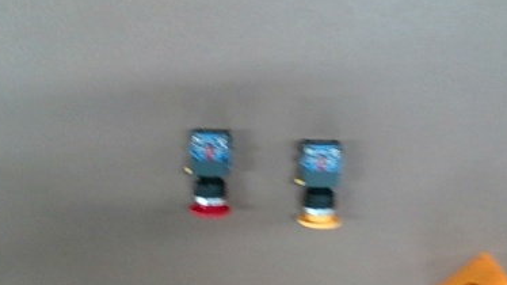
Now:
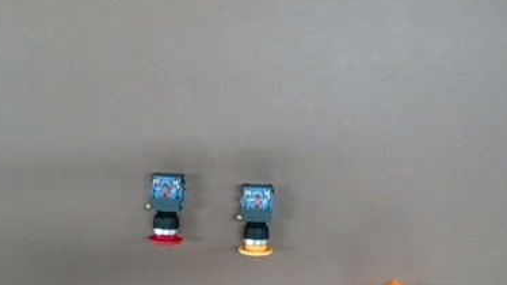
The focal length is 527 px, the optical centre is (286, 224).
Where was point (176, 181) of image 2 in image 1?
[221, 139]
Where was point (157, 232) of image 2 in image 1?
[201, 202]
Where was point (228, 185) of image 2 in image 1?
[284, 141]
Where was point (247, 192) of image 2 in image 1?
[308, 150]
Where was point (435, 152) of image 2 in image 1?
out of view
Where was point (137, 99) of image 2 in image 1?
[170, 36]
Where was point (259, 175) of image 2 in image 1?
[322, 129]
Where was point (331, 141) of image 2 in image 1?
[414, 84]
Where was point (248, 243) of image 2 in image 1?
[311, 213]
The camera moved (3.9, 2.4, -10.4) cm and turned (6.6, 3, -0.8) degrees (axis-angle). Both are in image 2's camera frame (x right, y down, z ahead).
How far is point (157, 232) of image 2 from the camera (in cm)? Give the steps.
Same point in image 1: (201, 202)
Lens distortion: small
With the camera's turn undone = (201, 202) rotated by (-6.6, -3, 0.8) degrees = (172, 261)
Parallax in y = 261 − 232 = 29 px
Pixels from centre = 261 − 224 = 37 px
Depth = (focal length × move down − pixels from centre × move ahead) / parallax = (527 × 2.4 − 37 × (-10.4)) / 29 = (1264.8 − (-384.8)) / 29 = 1649.6 / 29 = 56.9 cm
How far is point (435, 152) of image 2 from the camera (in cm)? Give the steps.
Same point in image 1: out of view, so can't triangulate
Estimated depth ≈ 57.9 cm
